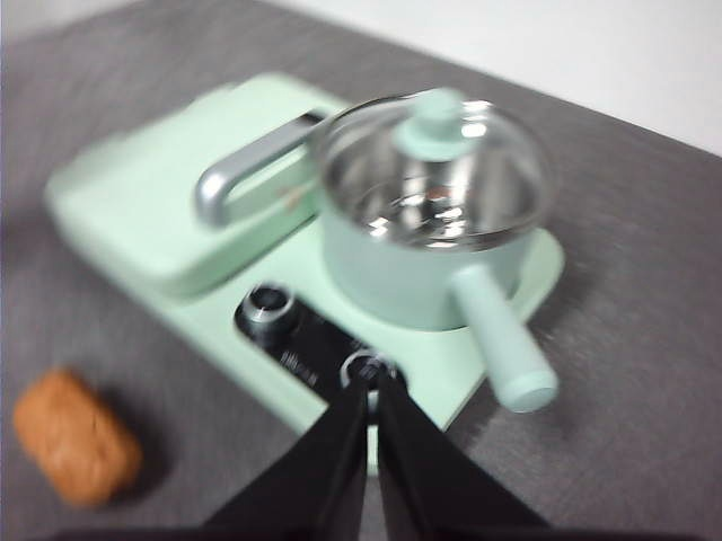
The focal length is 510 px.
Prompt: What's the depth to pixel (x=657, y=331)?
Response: I'd say 43.2 cm.

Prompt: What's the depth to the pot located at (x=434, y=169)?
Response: I'd say 36.1 cm.

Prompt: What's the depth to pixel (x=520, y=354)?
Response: I'd say 26.4 cm.

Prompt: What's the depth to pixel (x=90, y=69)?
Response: I'd say 69.2 cm.

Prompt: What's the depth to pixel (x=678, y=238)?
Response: I'd say 51.2 cm.

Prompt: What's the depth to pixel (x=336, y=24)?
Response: I'd say 83.5 cm.

